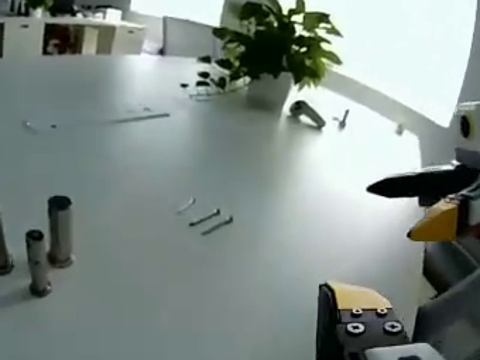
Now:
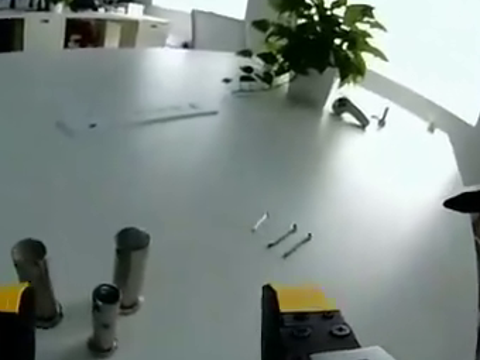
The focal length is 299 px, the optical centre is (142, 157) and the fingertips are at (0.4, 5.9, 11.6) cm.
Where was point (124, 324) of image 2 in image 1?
[57, 274]
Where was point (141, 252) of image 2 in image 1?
[66, 212]
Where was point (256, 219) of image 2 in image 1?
[183, 203]
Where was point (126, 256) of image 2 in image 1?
[55, 216]
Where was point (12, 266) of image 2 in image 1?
out of view
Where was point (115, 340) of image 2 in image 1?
[48, 285]
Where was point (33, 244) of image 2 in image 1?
out of view
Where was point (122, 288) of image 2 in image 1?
[55, 244]
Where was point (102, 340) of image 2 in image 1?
[38, 284]
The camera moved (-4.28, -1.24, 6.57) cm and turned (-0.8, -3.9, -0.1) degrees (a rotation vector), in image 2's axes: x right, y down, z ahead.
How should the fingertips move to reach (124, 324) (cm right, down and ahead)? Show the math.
In image 1: (57, 274)
Lens distortion: too large to triangulate
Depth by eye ~ 17.6 cm
Right of the camera ~ -1.2 cm
Down from the camera ~ 11.1 cm
Offset = (right, down, depth) - fingertips = (-1.2, 11.1, 17.6) - (0.4, 5.9, 11.6) = (-1.6, 5.2, 6.0) cm
Would the fingertips close on that exact spot? no
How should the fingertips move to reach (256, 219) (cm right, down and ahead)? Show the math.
In image 1: (183, 203)
Lens distortion: too large to triangulate
Depth by eye ~ 28.9 cm
Right of the camera ~ 11.8 cm
Down from the camera ~ 6.4 cm
Offset = (right, down, depth) - fingertips = (11.8, 6.4, 28.9) - (0.4, 5.9, 11.6) = (11.4, 0.5, 17.3) cm
Would the fingertips close on that exact spot? no
